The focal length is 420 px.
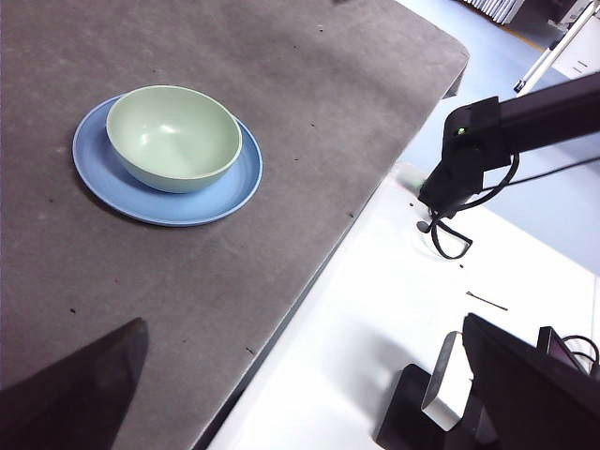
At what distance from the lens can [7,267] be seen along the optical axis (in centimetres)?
37.7

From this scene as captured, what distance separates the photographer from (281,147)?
0.576 metres

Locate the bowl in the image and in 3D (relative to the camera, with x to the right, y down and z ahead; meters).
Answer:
(173, 135), at (-0.159, -0.107, 0.509)

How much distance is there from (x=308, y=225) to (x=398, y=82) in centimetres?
39.5

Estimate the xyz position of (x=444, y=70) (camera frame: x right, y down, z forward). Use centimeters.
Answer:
(27.2, -30.6, 84.6)

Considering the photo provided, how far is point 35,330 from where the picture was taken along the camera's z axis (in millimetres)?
355

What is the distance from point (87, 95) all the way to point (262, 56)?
0.277 metres

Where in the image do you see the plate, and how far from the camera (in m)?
[221,191], 0.490 m

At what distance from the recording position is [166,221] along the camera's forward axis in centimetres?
43.2

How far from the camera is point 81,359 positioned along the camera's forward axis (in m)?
0.097

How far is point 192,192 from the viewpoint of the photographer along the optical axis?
18.85 inches

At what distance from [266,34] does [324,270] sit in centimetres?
45.3

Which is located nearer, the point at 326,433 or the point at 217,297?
the point at 326,433

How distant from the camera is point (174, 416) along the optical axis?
0.351 metres

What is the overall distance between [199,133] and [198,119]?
0.016 metres

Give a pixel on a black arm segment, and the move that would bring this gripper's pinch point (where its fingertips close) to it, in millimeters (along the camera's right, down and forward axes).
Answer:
(488,142), offset (199, -122, 348)

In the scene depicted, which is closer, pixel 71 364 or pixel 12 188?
pixel 71 364

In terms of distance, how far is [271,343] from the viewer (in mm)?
415

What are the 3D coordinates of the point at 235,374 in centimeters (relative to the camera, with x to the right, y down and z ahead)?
(-6.4, 13.4, 38.5)
